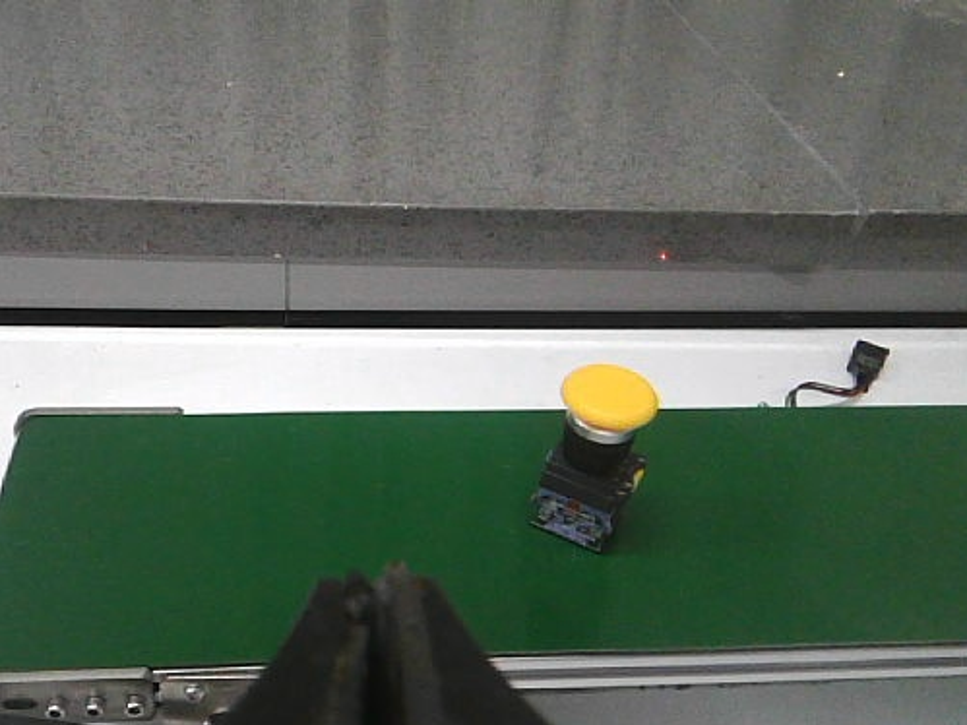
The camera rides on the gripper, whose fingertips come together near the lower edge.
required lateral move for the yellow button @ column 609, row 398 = right
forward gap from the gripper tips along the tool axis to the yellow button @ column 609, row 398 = 26.9cm
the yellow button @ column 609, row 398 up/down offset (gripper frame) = down by 5.4cm
